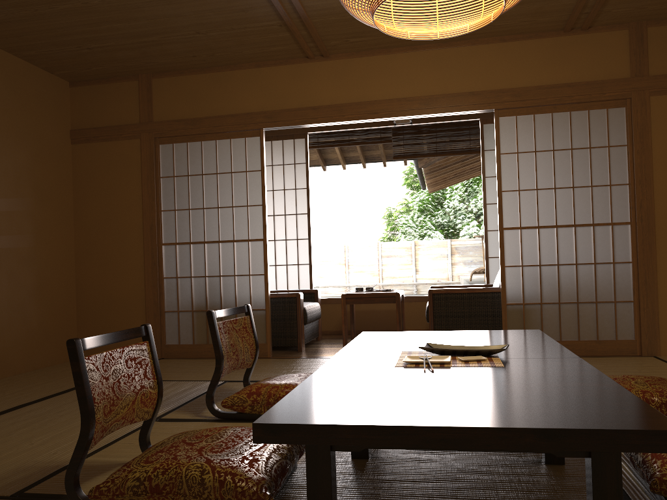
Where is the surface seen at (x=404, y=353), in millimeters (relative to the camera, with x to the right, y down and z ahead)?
(308, 399, 2495)

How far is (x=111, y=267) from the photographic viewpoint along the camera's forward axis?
16.8ft

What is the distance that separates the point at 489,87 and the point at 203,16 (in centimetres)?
221

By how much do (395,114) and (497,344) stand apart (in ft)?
8.31

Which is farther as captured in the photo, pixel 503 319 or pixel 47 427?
pixel 503 319

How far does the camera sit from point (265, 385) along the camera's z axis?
289 cm

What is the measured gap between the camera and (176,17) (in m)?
3.97

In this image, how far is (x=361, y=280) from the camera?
1256 centimetres

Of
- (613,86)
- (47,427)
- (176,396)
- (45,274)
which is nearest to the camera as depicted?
(47,427)

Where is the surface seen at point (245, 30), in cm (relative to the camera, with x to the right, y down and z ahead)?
(-64, -169, 423)

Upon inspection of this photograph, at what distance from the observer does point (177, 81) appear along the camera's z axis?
16.5ft

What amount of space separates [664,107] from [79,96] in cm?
485

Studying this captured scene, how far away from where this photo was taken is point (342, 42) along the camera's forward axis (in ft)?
14.8

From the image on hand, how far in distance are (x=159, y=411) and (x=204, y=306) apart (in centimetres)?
504

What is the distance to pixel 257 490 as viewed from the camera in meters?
1.66

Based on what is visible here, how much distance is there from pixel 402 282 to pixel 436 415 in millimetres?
10868

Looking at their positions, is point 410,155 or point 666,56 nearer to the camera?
point 666,56

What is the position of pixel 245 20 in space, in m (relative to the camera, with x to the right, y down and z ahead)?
(-0.62, -1.69, 4.06)

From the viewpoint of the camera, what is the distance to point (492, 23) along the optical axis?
168 inches

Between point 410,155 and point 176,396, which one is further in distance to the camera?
point 410,155

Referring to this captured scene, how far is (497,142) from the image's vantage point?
14.9 feet

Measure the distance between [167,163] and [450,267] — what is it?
620 centimetres

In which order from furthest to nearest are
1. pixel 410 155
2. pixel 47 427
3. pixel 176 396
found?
1. pixel 410 155
2. pixel 176 396
3. pixel 47 427
